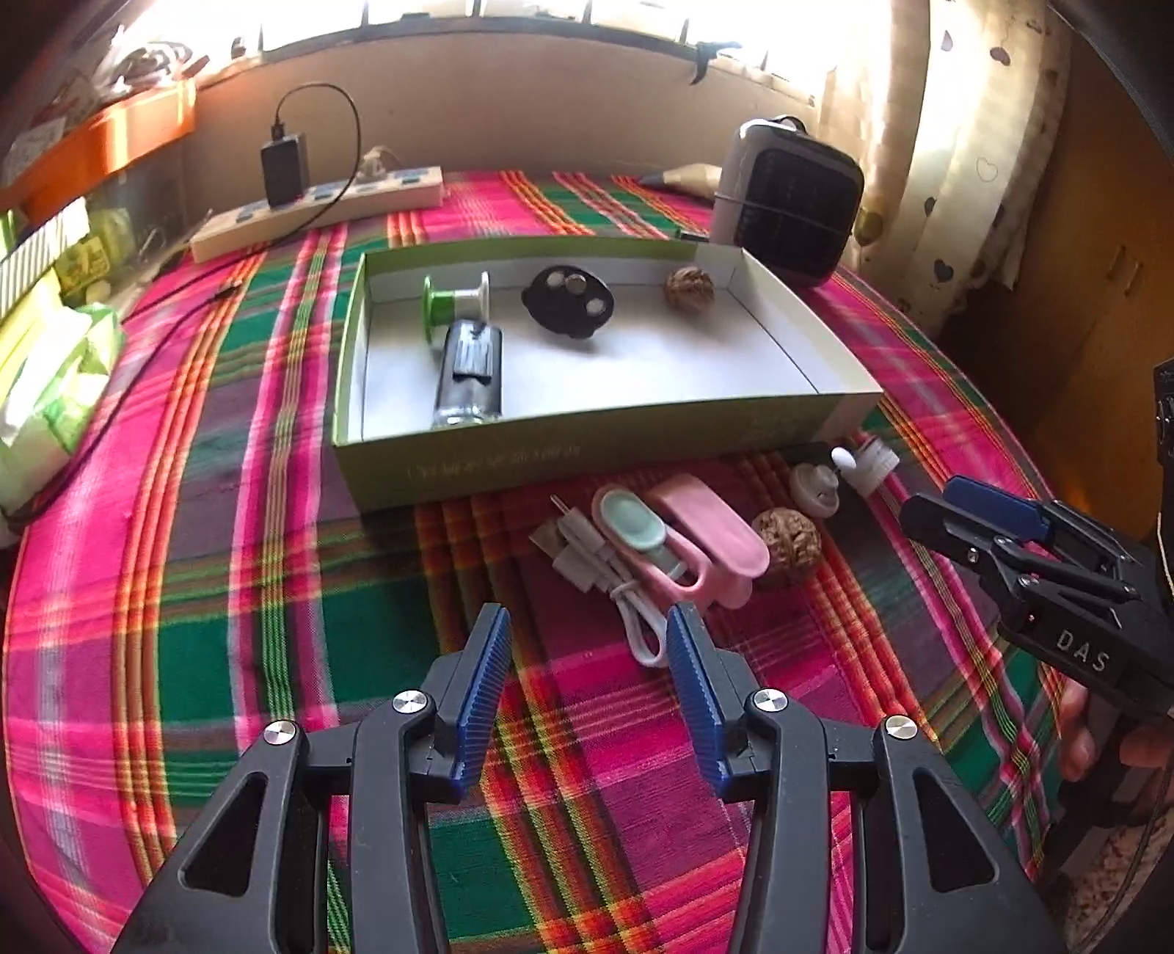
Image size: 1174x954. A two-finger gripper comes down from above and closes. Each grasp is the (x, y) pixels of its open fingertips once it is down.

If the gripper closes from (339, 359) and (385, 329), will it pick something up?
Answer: No

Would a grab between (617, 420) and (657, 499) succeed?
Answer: Yes

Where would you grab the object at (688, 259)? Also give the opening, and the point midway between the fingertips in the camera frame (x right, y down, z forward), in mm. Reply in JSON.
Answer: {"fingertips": [[332, 356], [393, 350]], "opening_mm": 31, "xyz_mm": [-104, -68, 184]}

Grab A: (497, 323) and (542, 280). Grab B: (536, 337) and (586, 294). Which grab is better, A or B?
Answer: B

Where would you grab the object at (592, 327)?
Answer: [[510, 298], [625, 331]]

